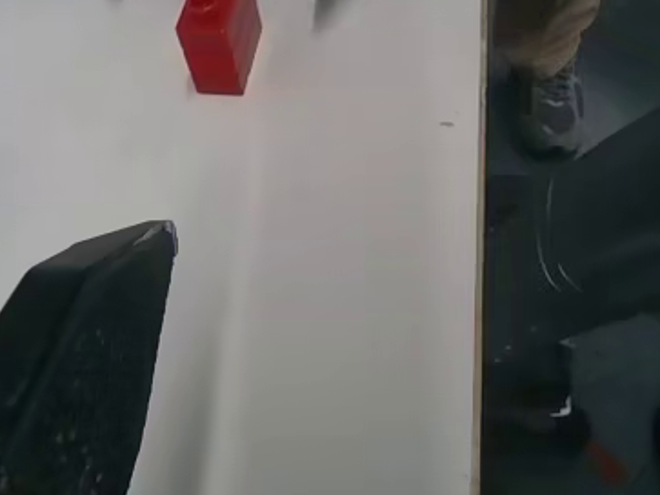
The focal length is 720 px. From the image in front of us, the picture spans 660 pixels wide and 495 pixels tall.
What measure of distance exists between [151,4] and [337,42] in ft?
0.213

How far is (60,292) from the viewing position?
0.243 feet

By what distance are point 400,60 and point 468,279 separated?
3.09 inches

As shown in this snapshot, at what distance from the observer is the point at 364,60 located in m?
0.224

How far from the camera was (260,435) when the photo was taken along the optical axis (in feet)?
0.567

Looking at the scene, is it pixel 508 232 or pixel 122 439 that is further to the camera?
pixel 508 232

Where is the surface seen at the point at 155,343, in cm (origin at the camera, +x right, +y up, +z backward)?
(-2.3, -1.2, -9.6)

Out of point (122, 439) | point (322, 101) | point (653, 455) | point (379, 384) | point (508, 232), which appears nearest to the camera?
point (122, 439)

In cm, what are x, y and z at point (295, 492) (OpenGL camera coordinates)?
(-0.8, -5.5, -16.6)

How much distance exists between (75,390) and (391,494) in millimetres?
109

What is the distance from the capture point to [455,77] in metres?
0.216

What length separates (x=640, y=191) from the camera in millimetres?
370

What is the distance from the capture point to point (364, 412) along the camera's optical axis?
6.81 inches

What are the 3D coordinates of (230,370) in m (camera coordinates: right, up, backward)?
(-0.024, -0.030, -0.181)

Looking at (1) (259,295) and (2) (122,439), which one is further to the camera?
(1) (259,295)

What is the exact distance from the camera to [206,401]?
0.177m

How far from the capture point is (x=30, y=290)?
2.97 inches

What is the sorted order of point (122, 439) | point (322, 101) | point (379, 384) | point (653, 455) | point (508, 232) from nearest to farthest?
point (122, 439), point (379, 384), point (322, 101), point (508, 232), point (653, 455)

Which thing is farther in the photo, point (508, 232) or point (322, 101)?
point (508, 232)

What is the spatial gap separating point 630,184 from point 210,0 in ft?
0.887

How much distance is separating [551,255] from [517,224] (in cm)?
3.7

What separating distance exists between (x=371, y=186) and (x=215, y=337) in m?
0.060

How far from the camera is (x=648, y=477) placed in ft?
2.832
